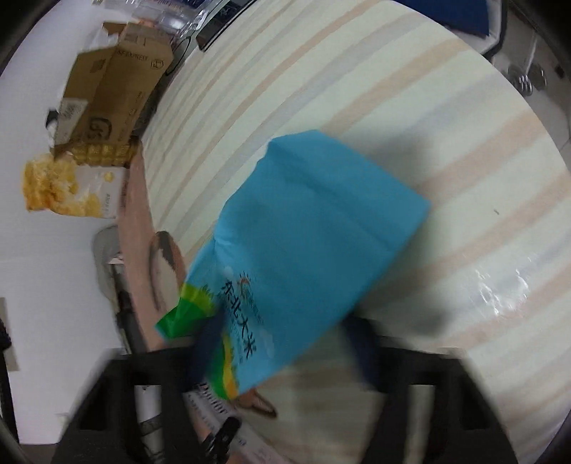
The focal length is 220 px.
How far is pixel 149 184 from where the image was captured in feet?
0.92

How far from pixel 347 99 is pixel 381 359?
123mm

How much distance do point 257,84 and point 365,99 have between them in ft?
0.29

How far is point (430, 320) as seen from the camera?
0.08 metres

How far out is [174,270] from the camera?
0.23 metres

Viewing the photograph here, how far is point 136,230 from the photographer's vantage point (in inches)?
13.23

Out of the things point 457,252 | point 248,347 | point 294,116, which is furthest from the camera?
point 294,116

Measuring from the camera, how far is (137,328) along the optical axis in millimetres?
821

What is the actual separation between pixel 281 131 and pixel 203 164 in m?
0.09

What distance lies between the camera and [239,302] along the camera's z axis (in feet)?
0.33

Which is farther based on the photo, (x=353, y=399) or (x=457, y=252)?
(x=353, y=399)

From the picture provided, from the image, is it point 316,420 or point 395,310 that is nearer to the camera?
point 395,310

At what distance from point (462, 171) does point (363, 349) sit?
8.5 cm

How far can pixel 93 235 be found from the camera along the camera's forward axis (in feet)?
2.61

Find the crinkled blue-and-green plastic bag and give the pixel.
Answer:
(303, 242)

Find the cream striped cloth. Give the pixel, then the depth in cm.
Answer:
(410, 107), 7.8 cm

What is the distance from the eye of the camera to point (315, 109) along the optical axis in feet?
0.36

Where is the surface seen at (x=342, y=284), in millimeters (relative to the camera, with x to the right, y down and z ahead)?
(19, 13, 69)

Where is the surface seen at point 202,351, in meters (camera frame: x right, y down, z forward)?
(-0.031, 0.041, 0.073)
